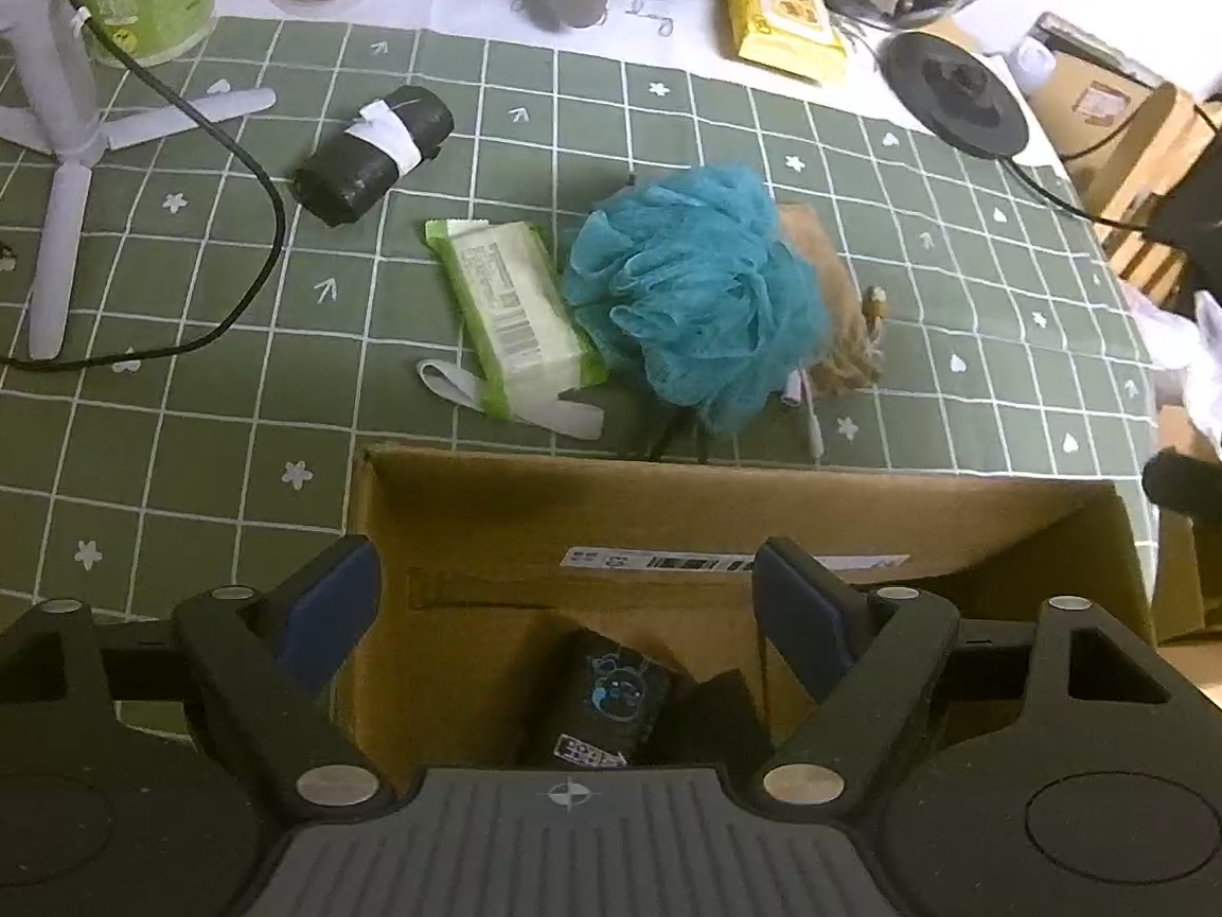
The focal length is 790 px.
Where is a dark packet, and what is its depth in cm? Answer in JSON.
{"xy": [605, 707], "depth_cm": 29.9}
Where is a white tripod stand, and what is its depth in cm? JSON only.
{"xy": [43, 119], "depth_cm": 33.2}
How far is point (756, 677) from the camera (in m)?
0.347
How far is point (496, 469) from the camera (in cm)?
19.8
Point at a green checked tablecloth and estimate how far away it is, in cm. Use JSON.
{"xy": [149, 406], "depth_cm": 34.6}
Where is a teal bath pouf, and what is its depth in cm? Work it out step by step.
Position in the image: (686, 291)
Edges: (621, 191), (776, 390)
Size in pixels = √((776 − 621)² + (390 − 191)²) = 252 px
Physical size ≈ 11.8 cm
Distance = focal length × physical size ÷ size in pixels = 790 × 11.8 ÷ 252 = 37.0 cm
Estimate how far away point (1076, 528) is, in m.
0.253
